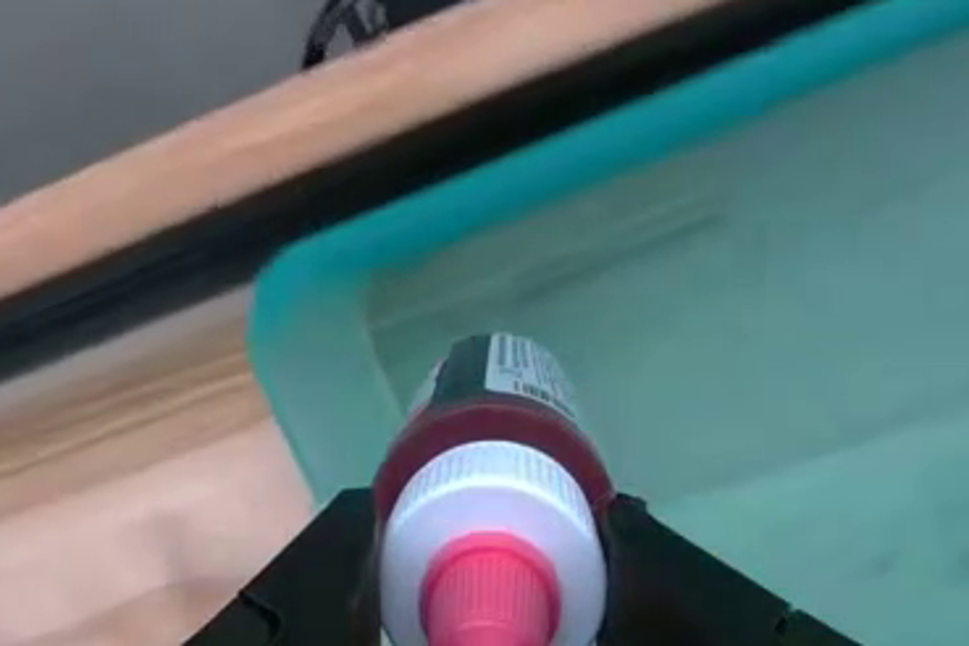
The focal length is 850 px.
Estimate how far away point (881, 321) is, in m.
0.215
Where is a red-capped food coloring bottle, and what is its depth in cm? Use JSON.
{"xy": [495, 489], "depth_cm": 8.9}
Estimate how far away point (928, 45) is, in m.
0.202
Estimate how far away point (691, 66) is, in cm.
20.1
